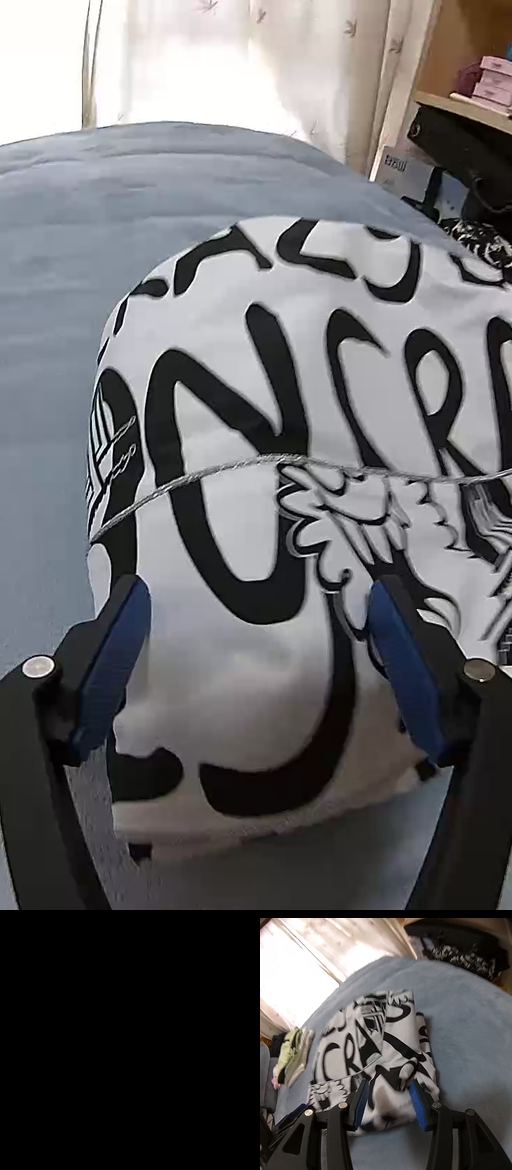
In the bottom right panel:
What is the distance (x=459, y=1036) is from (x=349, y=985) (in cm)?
85.3

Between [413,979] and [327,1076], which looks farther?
[413,979]

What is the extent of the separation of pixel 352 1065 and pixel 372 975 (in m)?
0.617

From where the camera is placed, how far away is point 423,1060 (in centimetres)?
14.7

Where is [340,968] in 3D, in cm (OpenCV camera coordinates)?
(-47.1, -78.1, 98.3)

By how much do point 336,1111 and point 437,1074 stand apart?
0.142 metres

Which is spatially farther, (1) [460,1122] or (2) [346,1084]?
(2) [346,1084]

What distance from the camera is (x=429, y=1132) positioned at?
114mm

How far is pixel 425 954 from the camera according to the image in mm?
767

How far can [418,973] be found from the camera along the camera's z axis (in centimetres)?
36.5

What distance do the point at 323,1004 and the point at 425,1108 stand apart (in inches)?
46.47

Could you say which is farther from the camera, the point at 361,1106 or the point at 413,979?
the point at 413,979

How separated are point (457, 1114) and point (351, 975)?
4.067ft

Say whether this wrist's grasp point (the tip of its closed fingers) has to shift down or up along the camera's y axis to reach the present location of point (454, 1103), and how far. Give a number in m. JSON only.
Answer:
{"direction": "down", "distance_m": 0.029}

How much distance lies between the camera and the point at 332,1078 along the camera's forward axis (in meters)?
0.213

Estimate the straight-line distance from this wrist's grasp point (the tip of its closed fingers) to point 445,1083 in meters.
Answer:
0.078

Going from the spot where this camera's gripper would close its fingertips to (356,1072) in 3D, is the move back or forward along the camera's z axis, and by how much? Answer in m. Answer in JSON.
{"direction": "forward", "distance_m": 0.072}

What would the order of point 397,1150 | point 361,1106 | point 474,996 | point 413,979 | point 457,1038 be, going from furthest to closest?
1. point 413,979
2. point 474,996
3. point 457,1038
4. point 397,1150
5. point 361,1106

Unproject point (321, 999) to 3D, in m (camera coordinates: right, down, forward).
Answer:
(-0.742, -0.523, 1.157)

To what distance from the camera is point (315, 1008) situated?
121.1 cm

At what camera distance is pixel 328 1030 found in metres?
0.268

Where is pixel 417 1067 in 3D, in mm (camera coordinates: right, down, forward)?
(38, 29, 139)

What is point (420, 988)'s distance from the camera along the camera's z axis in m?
0.303

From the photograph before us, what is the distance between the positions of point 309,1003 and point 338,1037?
127.7 centimetres

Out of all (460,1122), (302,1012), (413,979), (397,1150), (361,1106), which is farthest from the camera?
(302,1012)

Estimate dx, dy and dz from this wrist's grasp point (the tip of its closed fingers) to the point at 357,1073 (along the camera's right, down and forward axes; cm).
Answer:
(-5.4, 0.5, 7.0)

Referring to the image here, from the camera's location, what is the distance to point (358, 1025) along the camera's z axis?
221mm
